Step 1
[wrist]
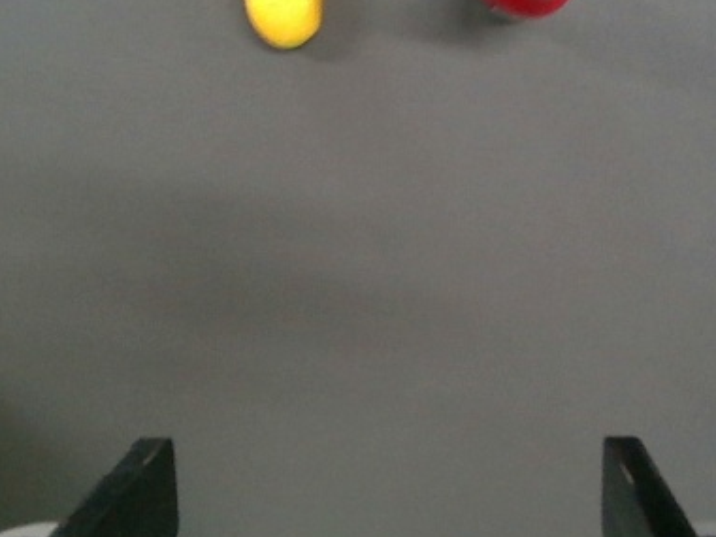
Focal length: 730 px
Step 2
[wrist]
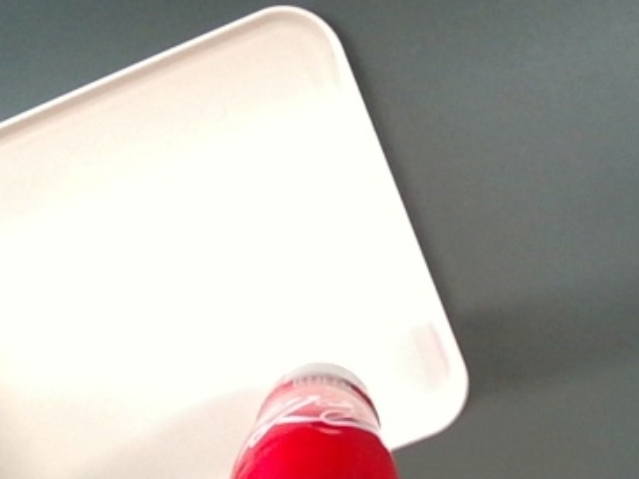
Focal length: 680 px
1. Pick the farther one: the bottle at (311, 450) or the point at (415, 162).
the point at (415, 162)
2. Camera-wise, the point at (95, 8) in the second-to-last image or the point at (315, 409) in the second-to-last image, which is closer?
the point at (95, 8) in the second-to-last image
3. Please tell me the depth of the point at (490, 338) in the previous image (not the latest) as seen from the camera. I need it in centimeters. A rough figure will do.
56 centimeters
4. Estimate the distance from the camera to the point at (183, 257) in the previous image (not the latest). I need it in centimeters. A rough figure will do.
56 centimeters
